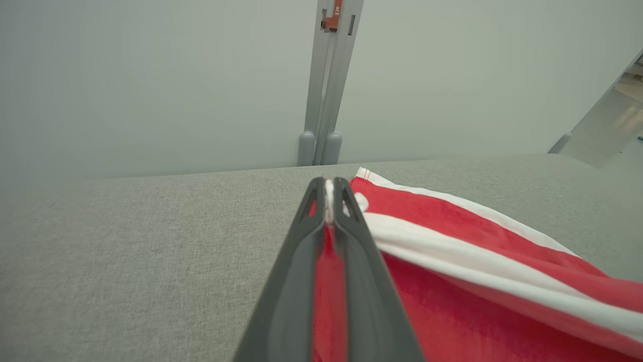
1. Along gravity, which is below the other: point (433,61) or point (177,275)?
Point (177,275)
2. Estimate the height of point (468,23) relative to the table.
16.7 centimetres
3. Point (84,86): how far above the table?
0.0 centimetres
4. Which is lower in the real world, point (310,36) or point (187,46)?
Point (187,46)
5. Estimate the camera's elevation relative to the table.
19.9 centimetres
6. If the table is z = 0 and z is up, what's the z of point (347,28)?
12.7 centimetres
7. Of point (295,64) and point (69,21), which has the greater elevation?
Point (69,21)
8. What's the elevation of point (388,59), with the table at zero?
8.1 centimetres
